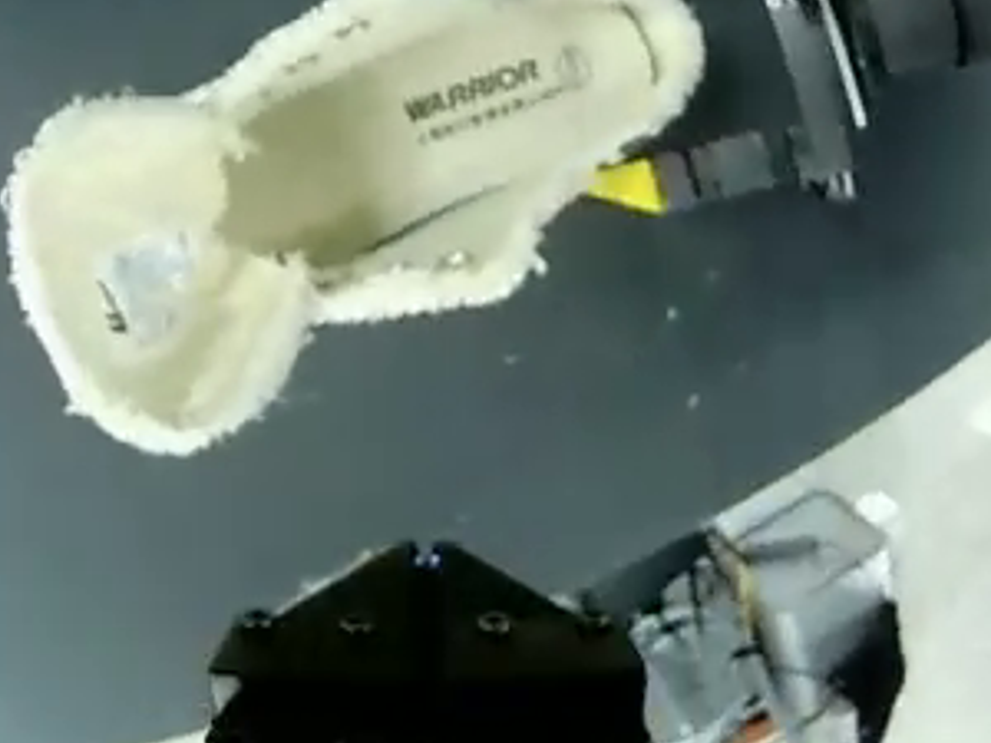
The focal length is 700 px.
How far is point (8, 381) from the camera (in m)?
0.276
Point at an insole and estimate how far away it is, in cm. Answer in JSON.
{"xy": [493, 104], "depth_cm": 25.4}
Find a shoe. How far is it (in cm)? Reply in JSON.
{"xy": [384, 160], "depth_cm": 25.5}
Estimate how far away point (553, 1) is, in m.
0.228
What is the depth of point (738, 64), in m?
0.276
